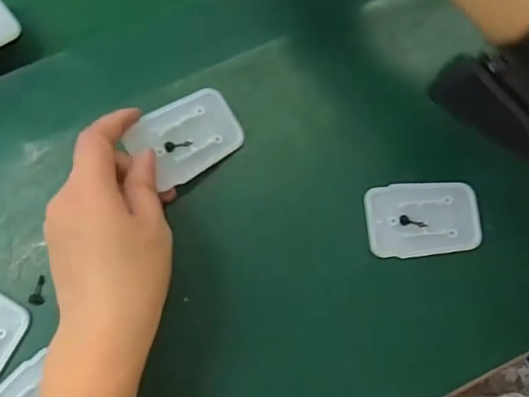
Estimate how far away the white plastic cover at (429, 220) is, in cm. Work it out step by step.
Endpoints: (366, 223), (478, 209)
Physical size ≈ 7.1 cm
Apparent size = √((478 − 366)² + (223 − 209)²) = 113 px
Focal length ≈ 540 px
Depth = focal length × physical size / apparent size = 540 × 7.1 / 113 = 33.9 cm
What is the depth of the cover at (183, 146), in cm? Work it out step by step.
Endpoints: (129, 154), (220, 93)
Physical size ≈ 6.7 cm
Apparent size = √((220 − 129)² + (154 − 93)²) = 110 px
Depth = focal length × physical size / apparent size = 540 × 6.7 / 110 = 32.9 cm
